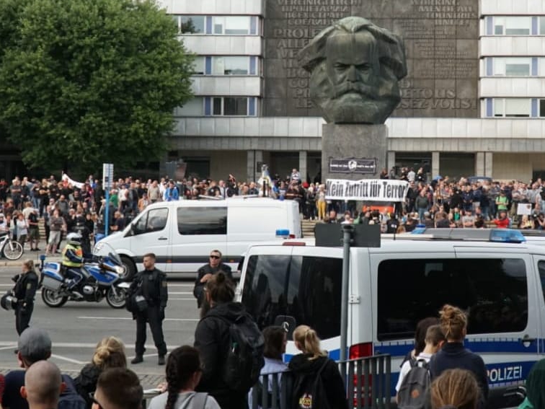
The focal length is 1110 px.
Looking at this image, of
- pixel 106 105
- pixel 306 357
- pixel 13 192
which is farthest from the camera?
pixel 106 105

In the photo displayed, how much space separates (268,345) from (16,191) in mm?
34860

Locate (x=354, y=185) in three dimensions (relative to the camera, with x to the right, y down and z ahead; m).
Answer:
(0.99, -0.23, 13.46)

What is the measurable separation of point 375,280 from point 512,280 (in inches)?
64.1

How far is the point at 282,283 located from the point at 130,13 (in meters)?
50.5

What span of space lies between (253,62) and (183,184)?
78.3 feet

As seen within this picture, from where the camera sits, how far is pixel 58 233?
36.3m

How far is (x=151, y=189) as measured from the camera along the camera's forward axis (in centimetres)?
4186

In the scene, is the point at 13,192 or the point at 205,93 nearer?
the point at 13,192

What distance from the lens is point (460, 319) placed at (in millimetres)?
7519

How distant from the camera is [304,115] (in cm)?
6830

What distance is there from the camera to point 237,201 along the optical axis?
29.2 meters

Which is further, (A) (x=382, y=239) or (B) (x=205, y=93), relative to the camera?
(B) (x=205, y=93)

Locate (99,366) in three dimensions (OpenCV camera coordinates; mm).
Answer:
(-1055, 988, 6957)

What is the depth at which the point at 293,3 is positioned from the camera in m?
67.9

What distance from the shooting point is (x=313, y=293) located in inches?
399

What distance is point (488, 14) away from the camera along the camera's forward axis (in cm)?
6587

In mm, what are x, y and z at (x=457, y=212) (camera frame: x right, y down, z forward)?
(6484, 279, 38779)

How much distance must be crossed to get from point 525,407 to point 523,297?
3654mm

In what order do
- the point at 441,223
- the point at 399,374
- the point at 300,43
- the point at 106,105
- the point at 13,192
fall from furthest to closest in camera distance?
the point at 300,43 → the point at 106,105 → the point at 13,192 → the point at 441,223 → the point at 399,374

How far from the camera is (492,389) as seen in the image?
1050 centimetres

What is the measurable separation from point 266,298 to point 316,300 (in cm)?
54

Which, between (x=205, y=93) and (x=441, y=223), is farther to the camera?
(x=205, y=93)
